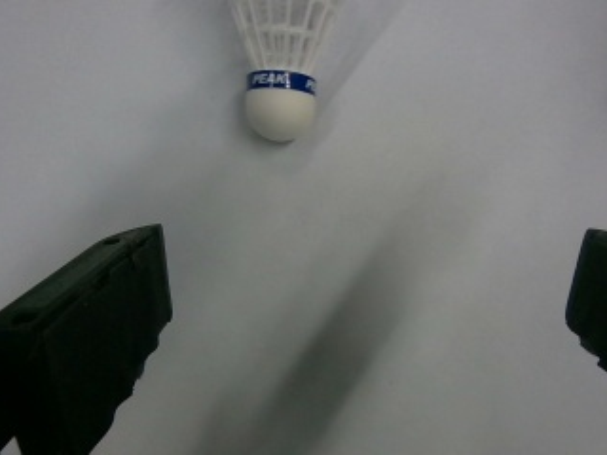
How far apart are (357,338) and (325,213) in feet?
0.162

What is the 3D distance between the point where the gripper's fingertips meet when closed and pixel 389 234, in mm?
51

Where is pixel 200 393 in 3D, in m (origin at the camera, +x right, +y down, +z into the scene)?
(-0.037, 0.060, 0.151)

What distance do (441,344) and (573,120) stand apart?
0.112 metres

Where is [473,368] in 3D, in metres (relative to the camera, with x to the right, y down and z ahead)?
(0.065, 0.054, 0.153)

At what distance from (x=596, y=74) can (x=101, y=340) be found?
211 millimetres

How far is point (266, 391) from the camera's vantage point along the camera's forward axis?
151 millimetres

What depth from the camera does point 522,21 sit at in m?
0.175

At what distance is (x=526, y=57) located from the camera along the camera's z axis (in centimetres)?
17.3

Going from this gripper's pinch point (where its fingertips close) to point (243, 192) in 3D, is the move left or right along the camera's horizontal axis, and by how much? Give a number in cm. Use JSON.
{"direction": "left", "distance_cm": 4.0}

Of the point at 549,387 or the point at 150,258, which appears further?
the point at 549,387

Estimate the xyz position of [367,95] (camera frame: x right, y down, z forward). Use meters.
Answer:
(0.027, -0.054, 0.169)

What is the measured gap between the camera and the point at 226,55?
17.0 cm

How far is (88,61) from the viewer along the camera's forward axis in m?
0.169

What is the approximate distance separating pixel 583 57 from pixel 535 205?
0.239ft

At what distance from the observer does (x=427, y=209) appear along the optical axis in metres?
0.162

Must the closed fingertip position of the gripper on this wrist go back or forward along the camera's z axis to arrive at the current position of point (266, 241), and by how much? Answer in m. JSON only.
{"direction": "forward", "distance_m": 0.047}

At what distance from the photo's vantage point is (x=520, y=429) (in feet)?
0.493

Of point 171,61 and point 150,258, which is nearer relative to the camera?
point 150,258

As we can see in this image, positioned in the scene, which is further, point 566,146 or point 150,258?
point 566,146

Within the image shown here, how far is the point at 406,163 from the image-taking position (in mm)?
165

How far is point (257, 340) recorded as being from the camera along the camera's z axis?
154 millimetres

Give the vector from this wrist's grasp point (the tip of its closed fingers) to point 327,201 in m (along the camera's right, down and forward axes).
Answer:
(-0.008, -0.018, 0.049)

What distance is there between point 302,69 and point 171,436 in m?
0.138

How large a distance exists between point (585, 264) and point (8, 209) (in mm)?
185
